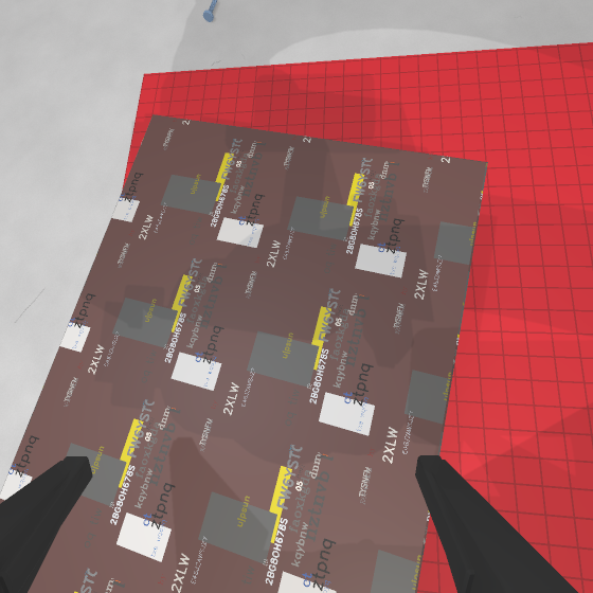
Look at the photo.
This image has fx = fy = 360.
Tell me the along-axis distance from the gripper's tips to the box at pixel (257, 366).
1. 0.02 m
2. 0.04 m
2.
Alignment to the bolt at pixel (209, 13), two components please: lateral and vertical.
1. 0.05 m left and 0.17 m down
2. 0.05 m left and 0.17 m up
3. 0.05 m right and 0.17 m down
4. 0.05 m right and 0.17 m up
2.
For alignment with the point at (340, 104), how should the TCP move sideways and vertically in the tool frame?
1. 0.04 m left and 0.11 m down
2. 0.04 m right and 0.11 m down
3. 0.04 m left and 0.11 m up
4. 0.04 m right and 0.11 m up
4.
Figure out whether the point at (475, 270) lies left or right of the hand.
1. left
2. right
2.
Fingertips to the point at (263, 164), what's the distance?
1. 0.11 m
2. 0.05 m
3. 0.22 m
1.
